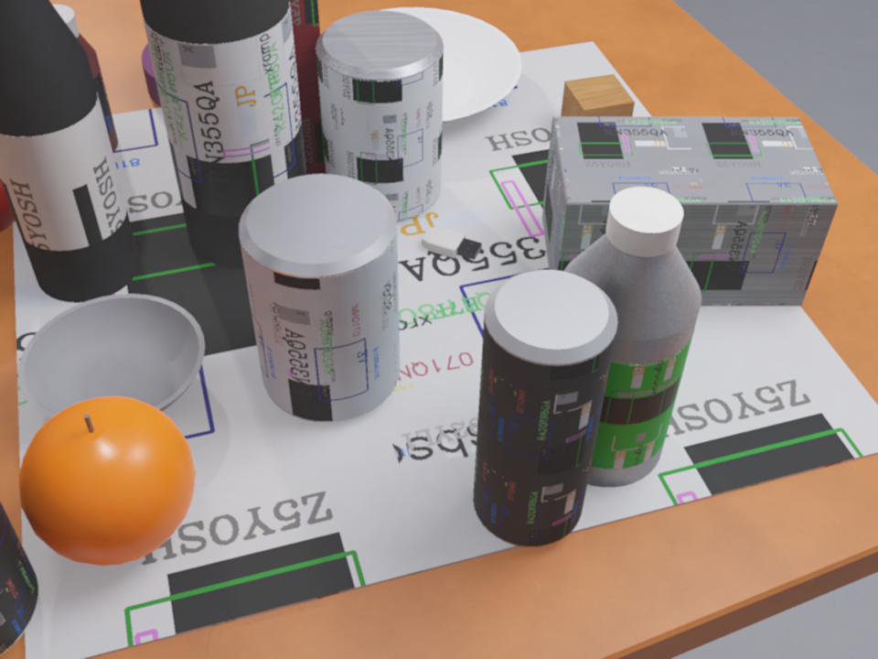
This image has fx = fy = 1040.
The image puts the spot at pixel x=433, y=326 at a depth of 0.593 m.
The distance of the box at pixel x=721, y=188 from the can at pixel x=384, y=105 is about 0.192 m.
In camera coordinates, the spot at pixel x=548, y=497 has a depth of 0.458 m.
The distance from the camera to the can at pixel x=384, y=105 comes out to 0.591 m.
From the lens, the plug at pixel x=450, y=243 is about 0.633 m away.
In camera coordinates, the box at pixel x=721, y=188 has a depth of 0.561 m.
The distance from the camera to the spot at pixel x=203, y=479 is 0.516 m.
